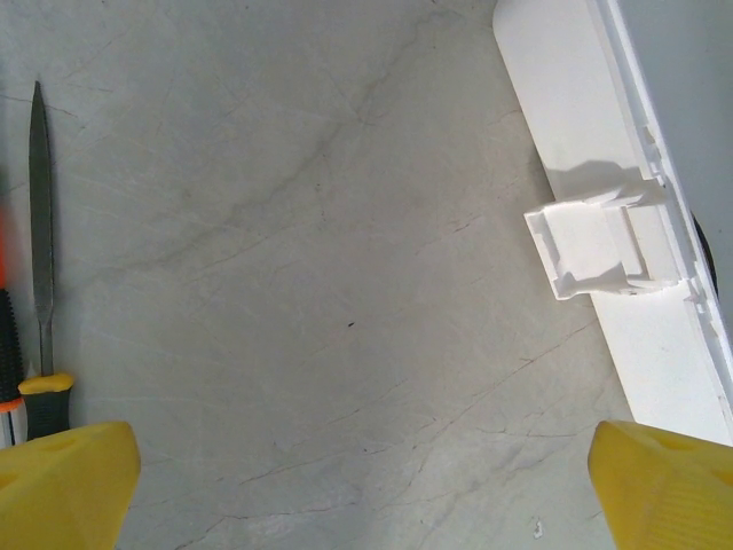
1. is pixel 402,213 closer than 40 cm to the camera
yep
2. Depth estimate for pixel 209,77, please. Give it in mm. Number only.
191
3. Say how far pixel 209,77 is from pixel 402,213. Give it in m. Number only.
0.104
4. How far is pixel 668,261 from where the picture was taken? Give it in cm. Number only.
17.0
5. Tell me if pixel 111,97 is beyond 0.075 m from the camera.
yep
